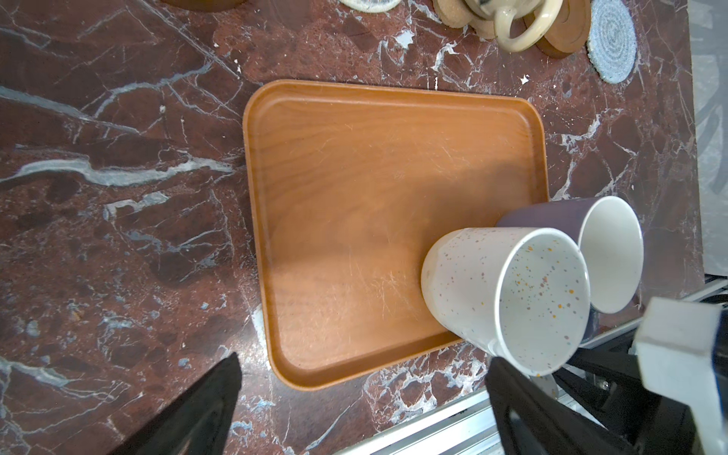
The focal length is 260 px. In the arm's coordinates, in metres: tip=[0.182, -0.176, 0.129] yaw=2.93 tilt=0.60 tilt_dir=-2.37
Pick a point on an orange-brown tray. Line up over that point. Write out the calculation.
Orange-brown tray: at (374, 197)
Going straight down, the gripper lands at: (307, 298)
Error right in the picture ≈ 0.059 m
Error up in the picture ≈ 0.078 m
Picture right, in the arm's axes = (cos(yaw), sin(yaw)) = (cos(2.93), sin(2.93)) = (-0.978, 0.210)
Picture up, in the arm's axes = (-sin(yaw), cos(yaw)) = (-0.210, -0.978)
Move = error right · picture right + error up · picture up = 0.059 · (-0.978, 0.210) + 0.078 · (-0.210, -0.978) = (-0.074, -0.064) m
Goal = tip + move = (0.182, -0.176) + (-0.074, -0.064) = (0.108, -0.240) m
Length of the move = √((-0.074)² + (-0.064)²) = 0.098 m
Lined up before moving (within 0.02 m)? 0.098 ≥ 0.02, so no
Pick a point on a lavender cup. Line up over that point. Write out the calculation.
Lavender cup: at (607, 252)
Going straight down, the gripper lands at: (307, 298)
Error right in the picture ≈ 0.261 m
Error up in the picture ≈ 0.031 m
Picture right, in the arm's axes = (cos(yaw), sin(yaw)) = (cos(2.93), sin(2.93)) = (-0.978, 0.210)
Picture up, in the arm's axes = (-sin(yaw), cos(yaw)) = (-0.210, -0.978)
Move = error right · picture right + error up · picture up = 0.261 · (-0.978, 0.210) + 0.031 · (-0.210, -0.978) = (-0.262, 0.024) m
Goal = tip + move = (0.182, -0.176) + (-0.262, 0.024) = (-0.080, -0.152) m
Length of the move = √((-0.262)² + 0.024²) = 0.263 m
Lined up before moving (within 0.02 m)? 0.263 ≥ 0.02, so no
